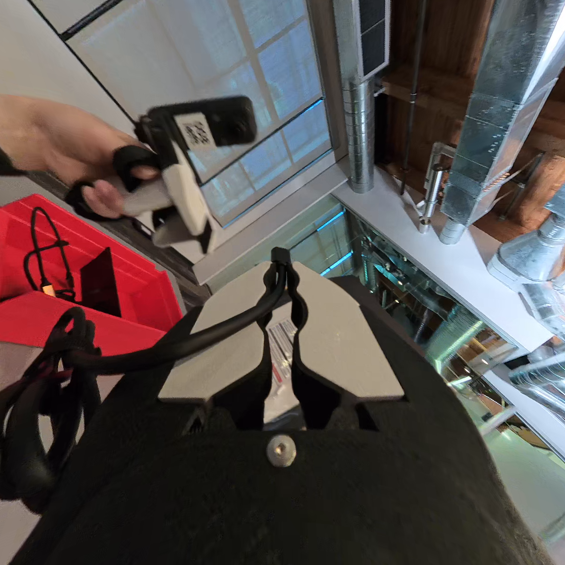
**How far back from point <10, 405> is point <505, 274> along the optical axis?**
2.28 m

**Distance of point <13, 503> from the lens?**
0.25 m

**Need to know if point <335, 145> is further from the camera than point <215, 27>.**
yes

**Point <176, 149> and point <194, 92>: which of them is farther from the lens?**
point <194, 92>

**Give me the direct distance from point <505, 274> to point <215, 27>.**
3.53 m

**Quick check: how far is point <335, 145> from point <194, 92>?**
2.03 m

